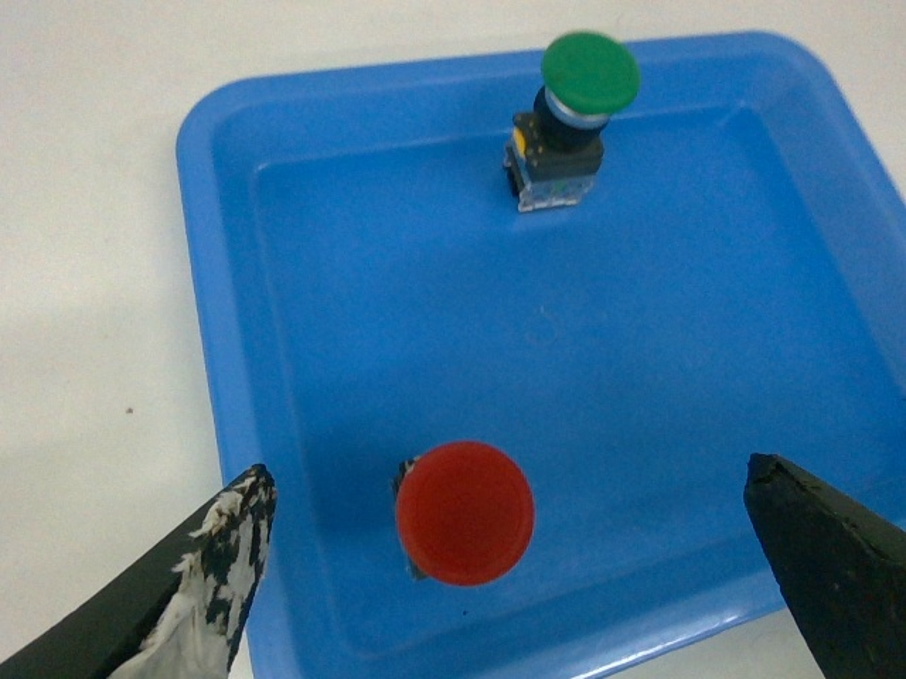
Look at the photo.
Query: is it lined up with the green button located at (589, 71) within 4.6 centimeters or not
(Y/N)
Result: N
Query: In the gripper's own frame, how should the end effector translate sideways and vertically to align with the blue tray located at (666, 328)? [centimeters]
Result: right by 9 centimeters, then down by 5 centimeters
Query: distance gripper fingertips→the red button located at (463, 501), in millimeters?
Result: around 60 millimeters
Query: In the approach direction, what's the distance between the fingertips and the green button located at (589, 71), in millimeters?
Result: around 163 millimeters
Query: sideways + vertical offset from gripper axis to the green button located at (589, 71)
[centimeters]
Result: right by 4 centimeters, then up by 6 centimeters
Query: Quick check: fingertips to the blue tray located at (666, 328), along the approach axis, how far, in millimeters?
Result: around 164 millimeters
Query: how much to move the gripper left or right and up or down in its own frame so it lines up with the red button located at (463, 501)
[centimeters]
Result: left by 1 centimeter, then down by 4 centimeters
